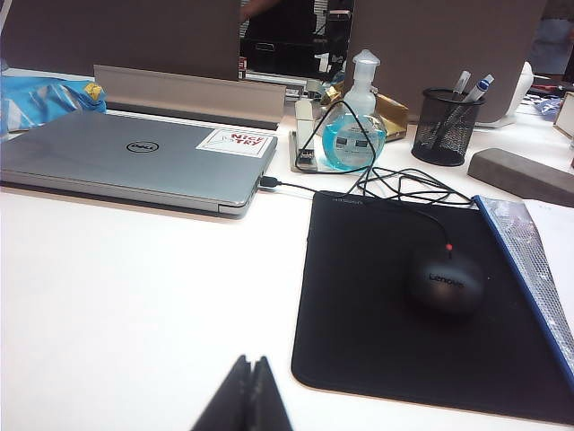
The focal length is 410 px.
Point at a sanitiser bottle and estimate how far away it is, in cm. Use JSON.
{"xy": [354, 126], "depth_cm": 55.5}
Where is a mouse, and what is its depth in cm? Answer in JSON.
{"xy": [446, 283], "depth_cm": 32.9}
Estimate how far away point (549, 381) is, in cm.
28.6
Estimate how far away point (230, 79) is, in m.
0.797
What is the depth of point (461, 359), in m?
0.296
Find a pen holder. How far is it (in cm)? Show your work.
Location: (447, 126)
Edges: (420, 120), (470, 136)
Size in the image = sqrt((470 - 420)^2 + (136 - 120)^2) = 52 px
Actual size ≈ 8.0 cm
Distance = focal length * actual size / size in the image = 410 * 8.0 / 52 = 63.1 cm
